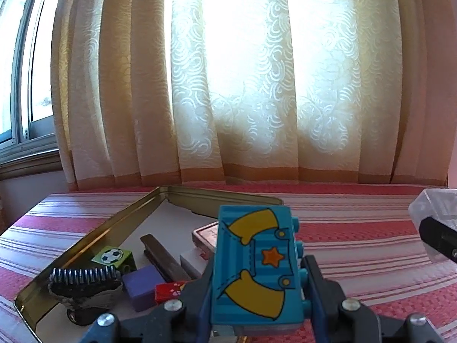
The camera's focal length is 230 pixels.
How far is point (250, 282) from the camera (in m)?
0.093
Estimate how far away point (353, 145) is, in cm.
47.6
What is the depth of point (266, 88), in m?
0.399
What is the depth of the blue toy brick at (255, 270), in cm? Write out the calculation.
Actual span ≈ 4.1 cm
Edge pixels: (213, 270), (305, 270)
Span in pixels = 305 - 213 = 92 px
Distance from the camera = focal length × actual span / span in pixels = 230 × 4.1 / 92 = 10.2 cm
